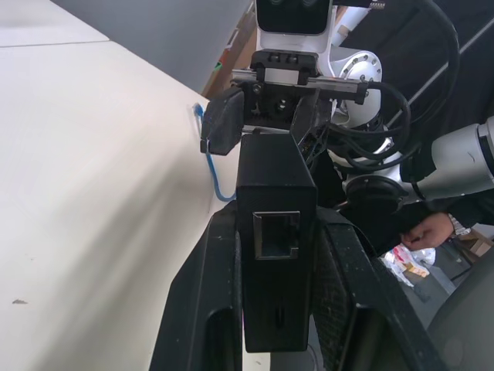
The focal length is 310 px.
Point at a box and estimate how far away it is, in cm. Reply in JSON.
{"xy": [274, 233], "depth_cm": 8.0}
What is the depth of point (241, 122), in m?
0.185
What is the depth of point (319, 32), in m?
0.168
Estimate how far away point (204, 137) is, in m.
0.152
